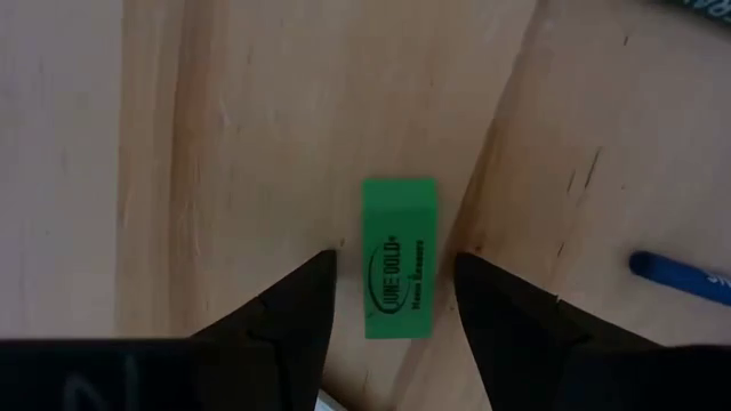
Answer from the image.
depth from camera for the bright green eraser seen at 399,257
Report lengths in mm.
Approximately 100 millimetres.
depth from camera for the blue crayon seen at 680,280
Report lengths in mm.
Approximately 108 millimetres.
depth from camera for the surface at 291,121
Report lengths in mm.
Approximately 93 millimetres.
